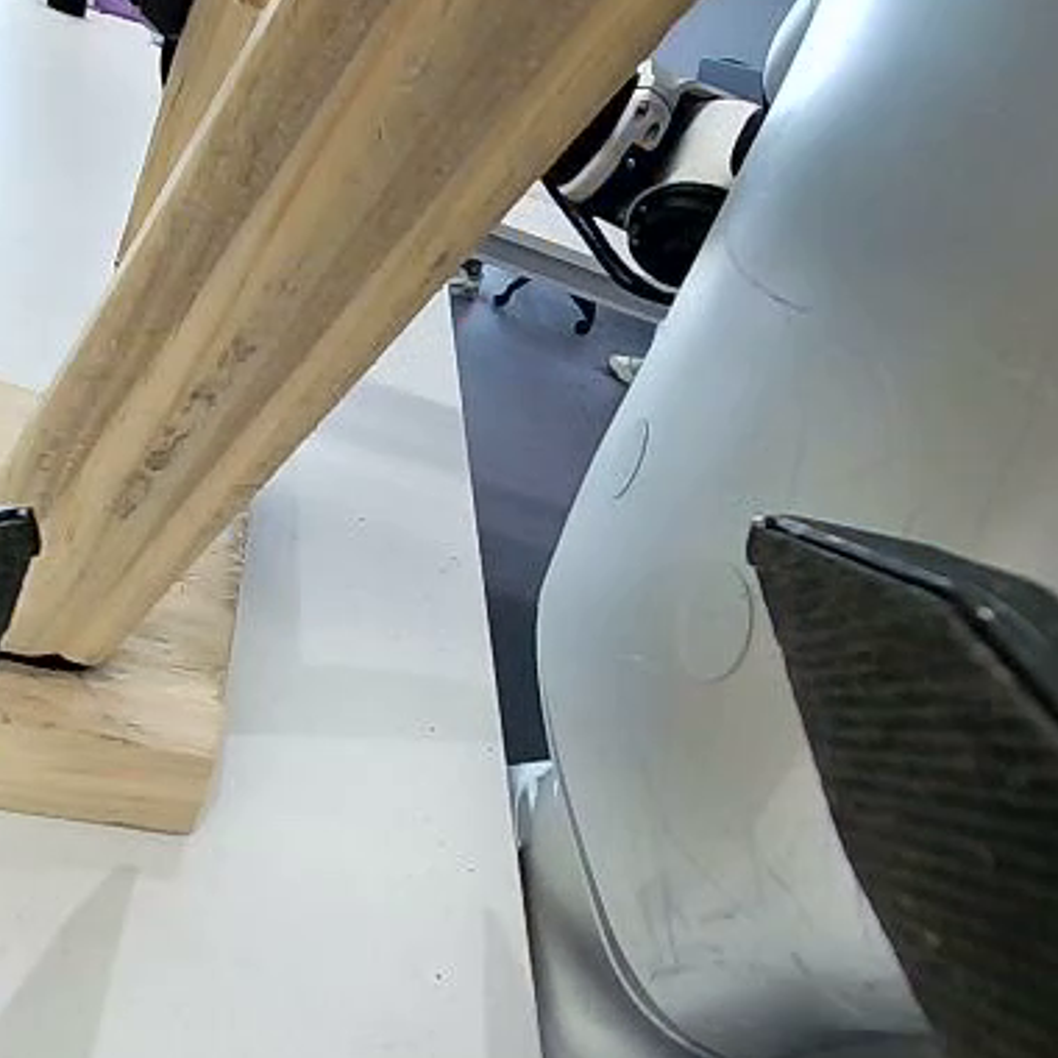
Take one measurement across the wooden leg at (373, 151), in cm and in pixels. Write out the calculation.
Real span ≈ 4.1 cm
Edges: (250, 40), (475, 243)
Apparent span = √((475 - 250)² + (243 - 40)²) = 303 px
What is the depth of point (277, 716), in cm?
22.7
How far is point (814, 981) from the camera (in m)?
0.14
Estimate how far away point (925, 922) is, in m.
0.07
